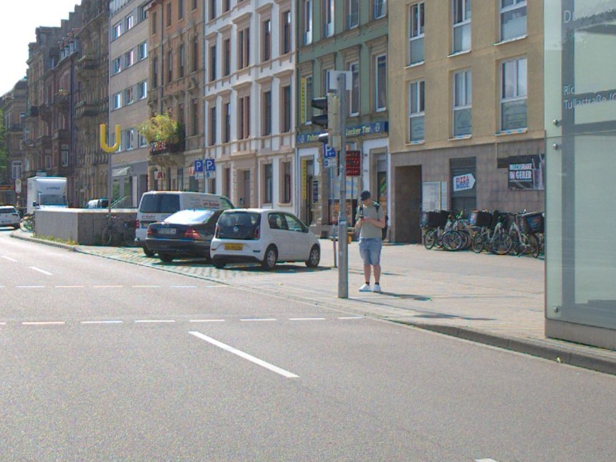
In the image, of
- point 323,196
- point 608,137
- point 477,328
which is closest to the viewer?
point 608,137

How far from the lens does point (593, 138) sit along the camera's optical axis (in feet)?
35.7

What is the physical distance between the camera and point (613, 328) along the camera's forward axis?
10659 mm

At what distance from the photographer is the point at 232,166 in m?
56.3

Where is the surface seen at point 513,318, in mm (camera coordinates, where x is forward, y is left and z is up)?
(13108, -2606, -1064)

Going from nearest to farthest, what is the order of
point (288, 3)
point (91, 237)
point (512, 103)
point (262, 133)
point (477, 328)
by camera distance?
1. point (477, 328)
2. point (512, 103)
3. point (91, 237)
4. point (288, 3)
5. point (262, 133)

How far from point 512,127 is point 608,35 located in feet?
71.6

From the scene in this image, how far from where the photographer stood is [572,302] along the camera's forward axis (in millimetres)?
11233

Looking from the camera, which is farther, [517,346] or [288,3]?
[288,3]

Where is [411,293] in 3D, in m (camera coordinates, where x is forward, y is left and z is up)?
(17.78, -1.80, -1.05)

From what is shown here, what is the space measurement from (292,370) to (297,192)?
3854cm

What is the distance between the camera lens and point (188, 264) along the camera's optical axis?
25807 millimetres

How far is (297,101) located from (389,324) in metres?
35.4

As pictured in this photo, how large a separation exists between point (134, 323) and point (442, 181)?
79.5ft

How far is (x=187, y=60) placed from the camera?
6353cm

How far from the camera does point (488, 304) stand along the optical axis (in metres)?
16.0

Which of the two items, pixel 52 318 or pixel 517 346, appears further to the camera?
pixel 52 318

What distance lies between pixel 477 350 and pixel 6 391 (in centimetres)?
514

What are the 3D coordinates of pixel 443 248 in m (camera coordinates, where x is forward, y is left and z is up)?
(33.59, -4.45, -0.54)

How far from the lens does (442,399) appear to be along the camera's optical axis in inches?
320

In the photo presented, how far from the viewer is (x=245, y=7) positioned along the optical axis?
53348 mm

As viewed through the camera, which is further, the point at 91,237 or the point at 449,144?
the point at 91,237

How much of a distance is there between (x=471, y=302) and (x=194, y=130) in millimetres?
47987
